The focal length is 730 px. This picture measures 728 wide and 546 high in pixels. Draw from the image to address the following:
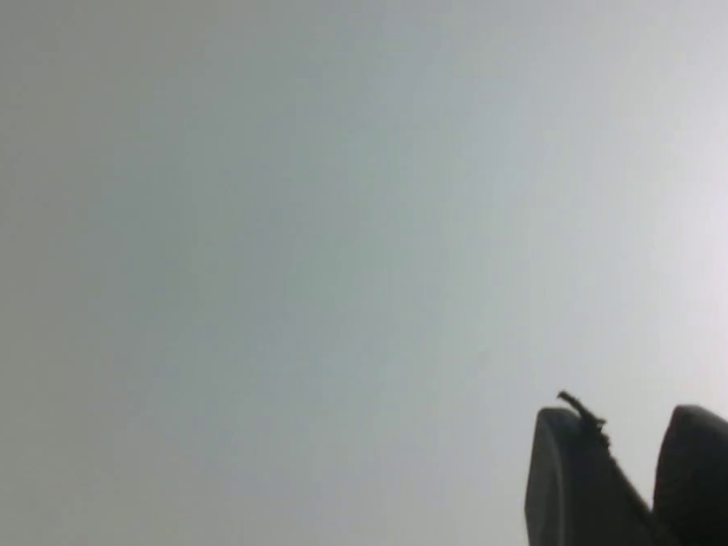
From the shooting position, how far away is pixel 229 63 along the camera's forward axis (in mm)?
400

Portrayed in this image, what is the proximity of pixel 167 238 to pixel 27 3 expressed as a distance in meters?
0.141

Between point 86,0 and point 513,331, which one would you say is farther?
point 513,331

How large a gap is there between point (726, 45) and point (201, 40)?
305mm

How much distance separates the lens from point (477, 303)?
43.4 centimetres

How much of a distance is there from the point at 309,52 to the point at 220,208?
9.9cm

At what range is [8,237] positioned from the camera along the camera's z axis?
0.392 m

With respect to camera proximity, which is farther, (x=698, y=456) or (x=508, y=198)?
(x=508, y=198)

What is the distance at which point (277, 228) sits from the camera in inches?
16.27

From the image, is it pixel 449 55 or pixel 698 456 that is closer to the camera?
pixel 698 456

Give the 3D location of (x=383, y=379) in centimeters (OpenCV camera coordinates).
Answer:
(1.1, 6.2, 43.0)

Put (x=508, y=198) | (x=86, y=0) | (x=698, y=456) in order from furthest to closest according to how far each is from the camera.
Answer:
(x=508, y=198) > (x=86, y=0) > (x=698, y=456)

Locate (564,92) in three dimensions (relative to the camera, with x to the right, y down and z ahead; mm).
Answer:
(115, -104, 430)

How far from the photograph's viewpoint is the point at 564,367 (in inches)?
17.50

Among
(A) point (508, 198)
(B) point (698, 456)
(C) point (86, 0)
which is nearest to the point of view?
(B) point (698, 456)

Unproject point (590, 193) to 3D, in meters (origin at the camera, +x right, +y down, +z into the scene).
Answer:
(0.133, -0.047, 0.438)

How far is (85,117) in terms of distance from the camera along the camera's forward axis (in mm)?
392

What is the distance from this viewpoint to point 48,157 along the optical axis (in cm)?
39.1

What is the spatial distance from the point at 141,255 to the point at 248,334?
0.241 ft

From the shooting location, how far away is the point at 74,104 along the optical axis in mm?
391

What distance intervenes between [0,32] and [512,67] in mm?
279

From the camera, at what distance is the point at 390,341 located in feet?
1.406

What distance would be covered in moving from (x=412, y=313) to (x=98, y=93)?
21.2 cm
